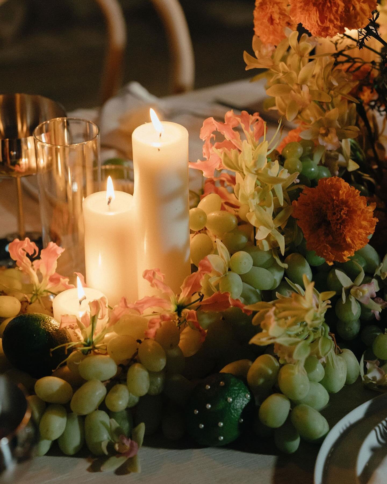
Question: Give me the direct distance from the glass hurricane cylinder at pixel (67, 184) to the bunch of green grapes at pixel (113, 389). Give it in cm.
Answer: It comes to 24.8 centimetres.

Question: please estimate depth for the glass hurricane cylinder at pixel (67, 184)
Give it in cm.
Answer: It's roughly 84.4 centimetres from the lens.

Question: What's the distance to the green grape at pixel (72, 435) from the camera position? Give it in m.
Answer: About 0.663 metres from the camera.

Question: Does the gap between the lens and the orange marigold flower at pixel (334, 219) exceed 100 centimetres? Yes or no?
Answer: no

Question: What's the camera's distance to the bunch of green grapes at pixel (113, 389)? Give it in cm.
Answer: 66.8 centimetres, roughly.

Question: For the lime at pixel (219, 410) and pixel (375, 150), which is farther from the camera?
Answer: Pixel (375, 150) lies farther out.

